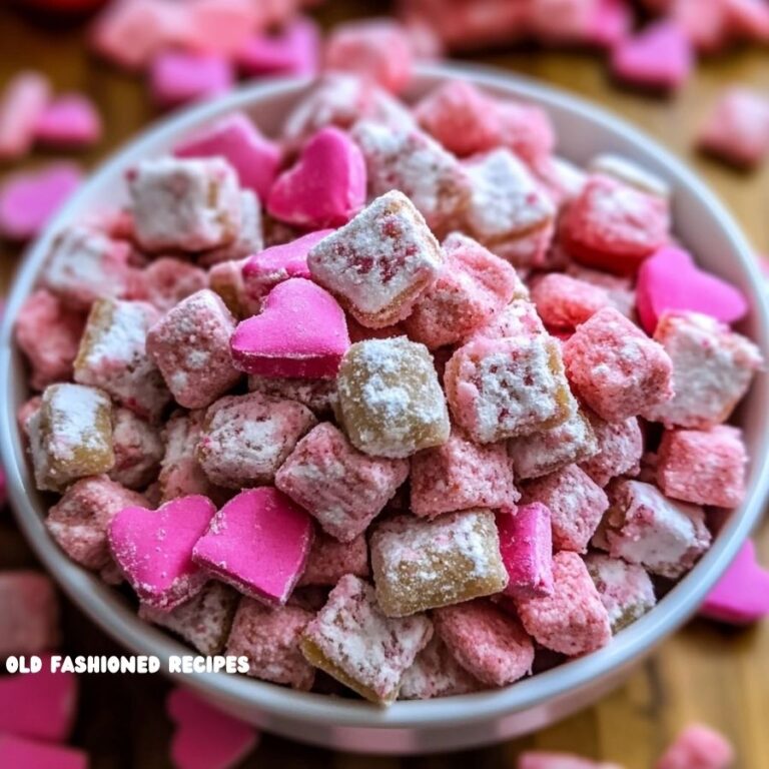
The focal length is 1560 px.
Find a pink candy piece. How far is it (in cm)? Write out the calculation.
Position in the image: (257, 545)
Opposite edges: (221, 580), (297, 506)
Size in pixels = sqrt((297 - 221)^2 + (580 - 506)^2) = 106 px
Actual size: about 1.8 cm
Depth = focal length * actual size / size in pixels = 1560 * 1.8 / 106 = 26.5 cm
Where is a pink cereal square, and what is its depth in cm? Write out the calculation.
Position in the image: (378, 261)
Opposite edges: (341, 301), (421, 214)
Size in pixels = sqrt((421 - 341)^2 + (301 - 214)^2) = 118 px
Actual size: about 2.0 cm
Depth = focal length * actual size / size in pixels = 1560 * 2.0 / 118 = 26.4 cm
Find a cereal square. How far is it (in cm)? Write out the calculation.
Position in the image: (436, 561)
Opposite edges: (373, 574), (499, 548)
Size in pixels = sqrt((499 - 373)^2 + (574 - 548)^2) = 129 px
Actual size: about 2.2 cm
Depth = focal length * actual size / size in pixels = 1560 * 2.2 / 129 = 26.6 cm
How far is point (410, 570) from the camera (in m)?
0.264
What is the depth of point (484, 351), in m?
0.269
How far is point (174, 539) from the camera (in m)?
0.269
